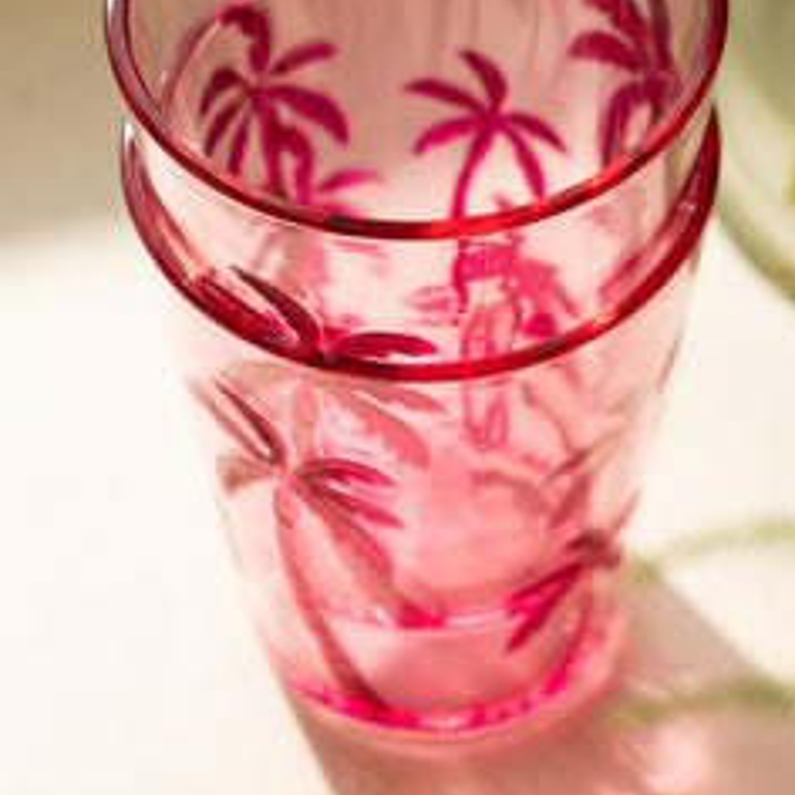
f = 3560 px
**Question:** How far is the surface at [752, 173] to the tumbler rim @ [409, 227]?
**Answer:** Close to 179 mm.

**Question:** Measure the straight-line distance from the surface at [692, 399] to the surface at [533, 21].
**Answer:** My estimate is 89 mm.

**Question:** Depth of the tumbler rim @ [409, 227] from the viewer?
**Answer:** Estimated at 525 mm.

